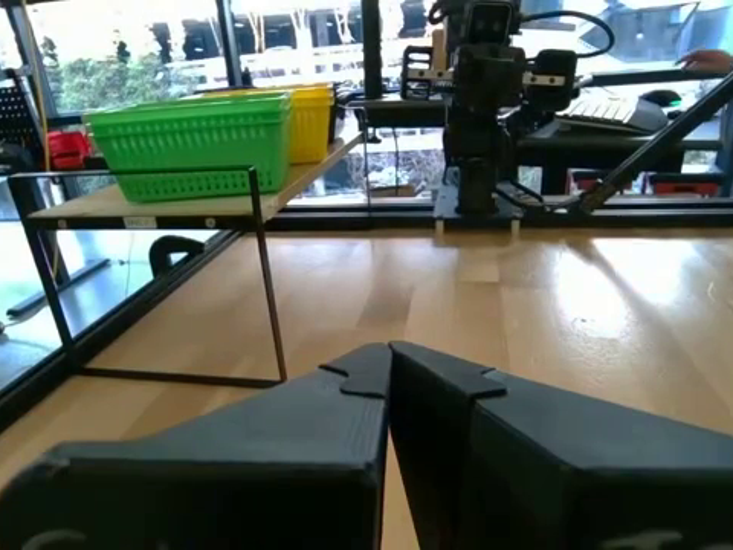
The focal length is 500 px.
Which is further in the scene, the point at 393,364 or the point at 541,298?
the point at 541,298

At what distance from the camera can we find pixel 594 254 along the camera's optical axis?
66.2 centimetres

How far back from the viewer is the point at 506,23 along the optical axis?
55.9 cm

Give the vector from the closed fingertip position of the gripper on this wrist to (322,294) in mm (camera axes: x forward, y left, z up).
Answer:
(488, 58, -3)

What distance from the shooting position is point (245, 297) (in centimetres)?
61.3

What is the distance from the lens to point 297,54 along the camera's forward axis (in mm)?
2886

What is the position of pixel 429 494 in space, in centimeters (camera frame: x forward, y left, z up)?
(7.8, -1.0, -3.4)

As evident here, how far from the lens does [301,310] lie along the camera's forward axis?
0.556 metres

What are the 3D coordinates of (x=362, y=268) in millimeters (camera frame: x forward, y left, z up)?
(667, 6, 9)

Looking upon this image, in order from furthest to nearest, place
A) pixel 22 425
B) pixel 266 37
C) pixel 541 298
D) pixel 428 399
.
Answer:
pixel 266 37 > pixel 541 298 > pixel 22 425 > pixel 428 399

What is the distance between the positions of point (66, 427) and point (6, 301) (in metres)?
1.946

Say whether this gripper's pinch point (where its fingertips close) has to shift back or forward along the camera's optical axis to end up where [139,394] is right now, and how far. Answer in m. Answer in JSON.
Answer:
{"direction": "forward", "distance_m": 0.311}

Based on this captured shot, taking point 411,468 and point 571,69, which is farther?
point 571,69

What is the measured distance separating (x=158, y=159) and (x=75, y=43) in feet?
11.068

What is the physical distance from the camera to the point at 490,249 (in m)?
0.705

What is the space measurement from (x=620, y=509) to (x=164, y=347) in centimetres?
51.8

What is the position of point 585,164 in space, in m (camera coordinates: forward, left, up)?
(1.114, -0.483, 0.245)

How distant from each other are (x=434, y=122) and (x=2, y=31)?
2733 mm

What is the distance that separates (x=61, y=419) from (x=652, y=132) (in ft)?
3.921

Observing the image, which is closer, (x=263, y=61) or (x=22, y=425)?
(x=22, y=425)

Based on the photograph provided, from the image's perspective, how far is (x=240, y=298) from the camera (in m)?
0.608

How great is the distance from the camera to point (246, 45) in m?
2.897

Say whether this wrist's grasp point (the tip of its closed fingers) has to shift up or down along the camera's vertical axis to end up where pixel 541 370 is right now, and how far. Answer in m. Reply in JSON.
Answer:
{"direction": "down", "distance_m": 0.058}

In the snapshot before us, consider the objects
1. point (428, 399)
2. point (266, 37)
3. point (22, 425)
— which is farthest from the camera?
point (266, 37)

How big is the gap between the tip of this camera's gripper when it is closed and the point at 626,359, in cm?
38.0

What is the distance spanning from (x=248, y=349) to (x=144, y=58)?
3.161 meters

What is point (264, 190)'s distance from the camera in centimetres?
41.0
